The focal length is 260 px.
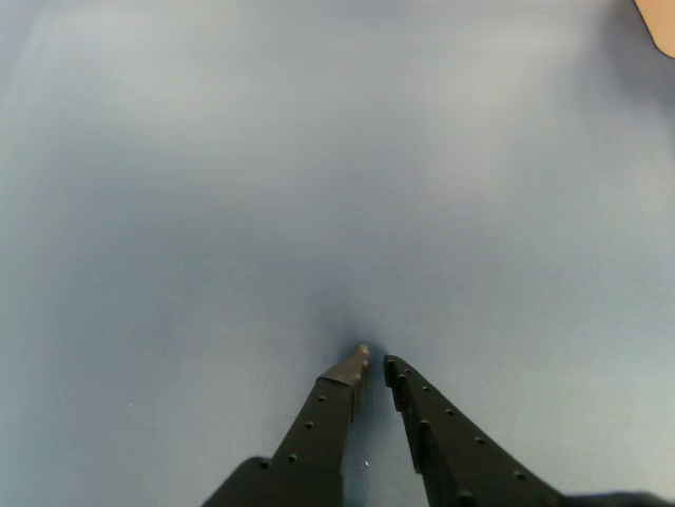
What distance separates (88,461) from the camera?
0.391ft

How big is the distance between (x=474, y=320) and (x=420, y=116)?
0.347ft

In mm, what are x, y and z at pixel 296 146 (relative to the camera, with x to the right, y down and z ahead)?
(-17, -56, 136)

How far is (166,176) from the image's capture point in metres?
0.136

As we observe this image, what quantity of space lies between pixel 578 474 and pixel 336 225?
0.155 metres

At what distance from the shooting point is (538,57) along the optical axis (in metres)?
0.138

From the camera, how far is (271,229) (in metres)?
0.130

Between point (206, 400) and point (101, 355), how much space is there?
0.057m

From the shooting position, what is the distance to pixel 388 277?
0.409ft

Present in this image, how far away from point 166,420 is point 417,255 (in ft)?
0.464

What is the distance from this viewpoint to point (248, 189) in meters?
0.133

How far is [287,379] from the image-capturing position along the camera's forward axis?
121mm

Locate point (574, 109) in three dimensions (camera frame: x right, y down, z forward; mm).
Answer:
(127, -75, 133)

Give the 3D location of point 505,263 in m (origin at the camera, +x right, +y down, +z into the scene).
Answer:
(0.084, 0.005, 0.124)

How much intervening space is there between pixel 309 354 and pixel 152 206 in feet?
0.361

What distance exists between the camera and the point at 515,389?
0.117 metres

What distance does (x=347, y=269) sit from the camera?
0.126 meters

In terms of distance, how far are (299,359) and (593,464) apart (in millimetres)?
139
